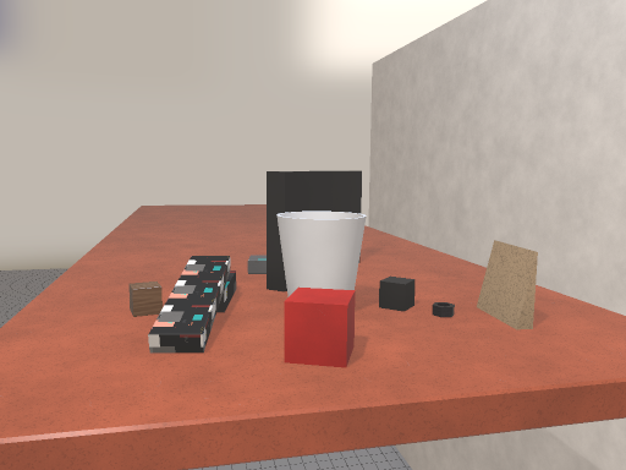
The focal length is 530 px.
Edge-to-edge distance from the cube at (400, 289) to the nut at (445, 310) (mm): 26 millimeters
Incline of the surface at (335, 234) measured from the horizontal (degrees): 82 deg
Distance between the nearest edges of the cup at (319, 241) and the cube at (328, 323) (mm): 64 millimeters
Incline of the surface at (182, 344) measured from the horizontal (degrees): 79 deg
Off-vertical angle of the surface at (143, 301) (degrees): 0 deg
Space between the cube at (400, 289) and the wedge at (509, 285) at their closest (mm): 63 millimeters
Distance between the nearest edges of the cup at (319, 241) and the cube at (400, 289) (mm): 26 millimeters
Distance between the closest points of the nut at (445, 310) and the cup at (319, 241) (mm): 77 millimeters
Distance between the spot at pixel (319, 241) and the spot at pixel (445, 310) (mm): 140 millimeters
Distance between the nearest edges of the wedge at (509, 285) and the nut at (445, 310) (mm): 35 millimeters
